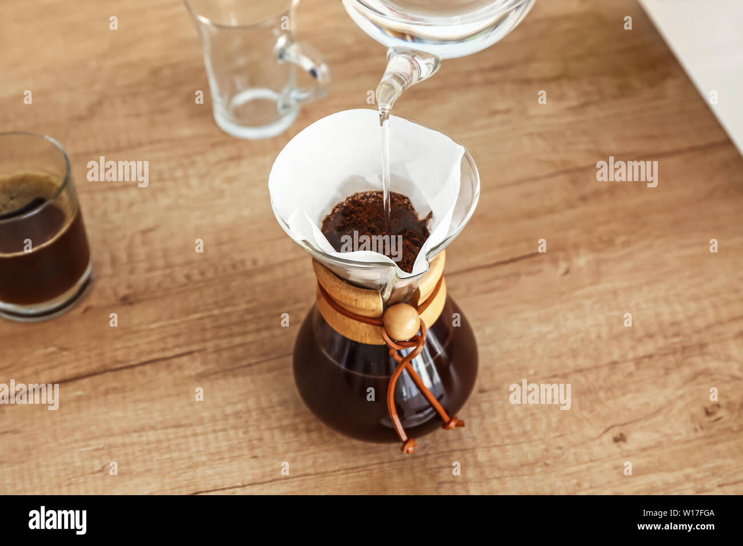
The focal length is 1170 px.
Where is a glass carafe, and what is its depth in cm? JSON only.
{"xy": [374, 364], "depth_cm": 74.6}
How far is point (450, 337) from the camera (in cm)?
77.0
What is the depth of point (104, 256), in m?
0.904
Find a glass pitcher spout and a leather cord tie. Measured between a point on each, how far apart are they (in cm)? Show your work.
Glass pitcher spout: pixel (403, 73), depth ~ 66.4 cm
Leather cord tie: pixel (402, 365), depth ~ 71.7 cm
Difference in the image plane ~ 17.0 cm
Depth difference = 71.7 - 66.4 = 5.3 cm
Total distance = sqrt(difference in the image plane**2 + depth difference**2) = sqrt(17.0**2 + 5.3**2) = 17.8 cm
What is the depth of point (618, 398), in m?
0.823
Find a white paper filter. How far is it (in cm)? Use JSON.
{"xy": [359, 170], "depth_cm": 74.1}
